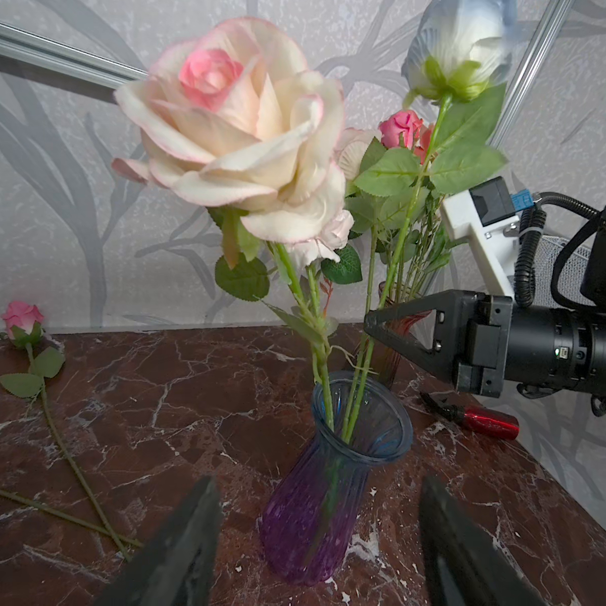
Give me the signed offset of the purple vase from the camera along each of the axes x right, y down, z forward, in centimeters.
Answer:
-1.1, 21.0, 34.8
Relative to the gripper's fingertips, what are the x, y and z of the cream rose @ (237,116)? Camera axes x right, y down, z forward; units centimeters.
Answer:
-2.5, -10.5, 1.2
